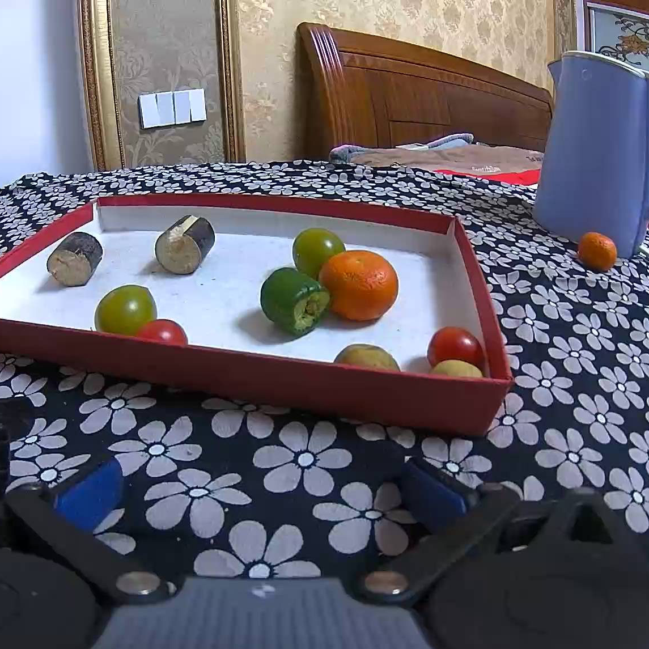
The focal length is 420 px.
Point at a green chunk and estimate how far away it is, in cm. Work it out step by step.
Position in the image: (295, 301)
Endpoints: (264, 280), (319, 320)
Size in the image = sqrt((319 - 264)^2 + (320 - 280)^2) = 68 px
Real size: about 3.6 cm
Depth = focal length * real size / size in the image = 420 * 3.6 / 68 = 22.2 cm
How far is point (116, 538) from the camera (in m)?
0.13
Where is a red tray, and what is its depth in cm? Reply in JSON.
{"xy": [252, 380], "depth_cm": 17.7}
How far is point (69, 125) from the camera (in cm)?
89.7
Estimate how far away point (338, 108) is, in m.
1.08
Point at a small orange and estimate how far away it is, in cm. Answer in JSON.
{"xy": [598, 251], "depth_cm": 30.1}
